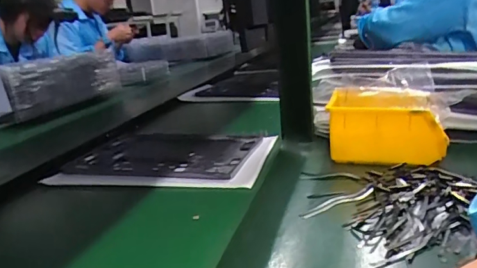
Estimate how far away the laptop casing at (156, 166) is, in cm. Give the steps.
Endpoints: (41, 179), (255, 182)
Real span ≈ 30.9 cm
Span in the image = sqrt((255 - 41)^2 + (182 - 179)^2) = 214 px
Focal length ≈ 430 px
Distance = focal length * real span / span in the image = 430 * 30.9 / 214 = 62.1 cm
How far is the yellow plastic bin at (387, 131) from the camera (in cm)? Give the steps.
Endpoints: (329, 133), (448, 137)
Real span ≈ 15.3 cm
Span in the image = sqrt((448 - 329)^2 + (137 - 133)^2) = 119 px
Distance = focal length * real span / span in the image = 430 * 15.3 / 119 = 55.3 cm
